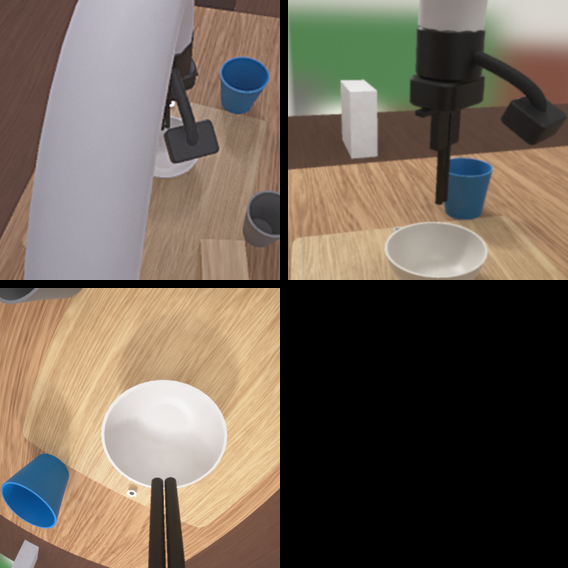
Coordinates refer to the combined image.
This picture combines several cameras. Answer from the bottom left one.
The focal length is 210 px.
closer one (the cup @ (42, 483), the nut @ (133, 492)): cup
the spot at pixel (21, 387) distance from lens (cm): 24.6
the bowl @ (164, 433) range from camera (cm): 24.4
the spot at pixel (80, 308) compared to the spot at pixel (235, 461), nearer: spot at pixel (80, 308)
